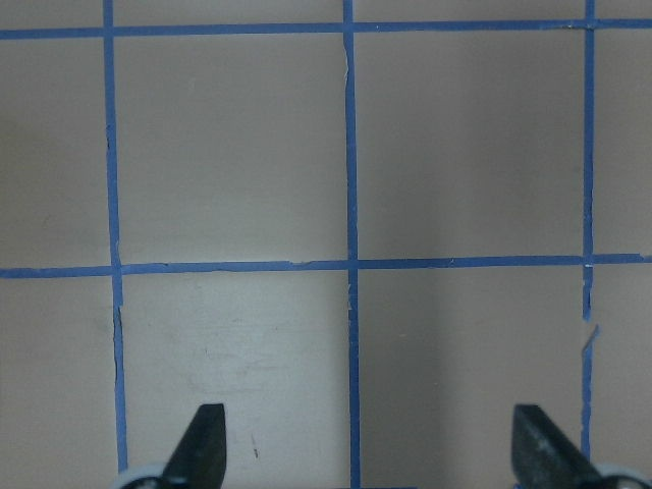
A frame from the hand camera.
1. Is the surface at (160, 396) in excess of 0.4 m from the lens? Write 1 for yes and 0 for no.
1
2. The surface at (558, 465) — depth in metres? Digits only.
0.115
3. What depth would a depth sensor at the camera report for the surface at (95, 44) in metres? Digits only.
0.469
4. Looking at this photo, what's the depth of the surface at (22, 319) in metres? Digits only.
0.480
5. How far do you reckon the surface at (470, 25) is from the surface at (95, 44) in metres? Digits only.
0.374
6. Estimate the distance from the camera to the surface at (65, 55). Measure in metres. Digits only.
0.469
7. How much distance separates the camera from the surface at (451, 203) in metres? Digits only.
0.479
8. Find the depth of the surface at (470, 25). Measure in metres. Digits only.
0.472
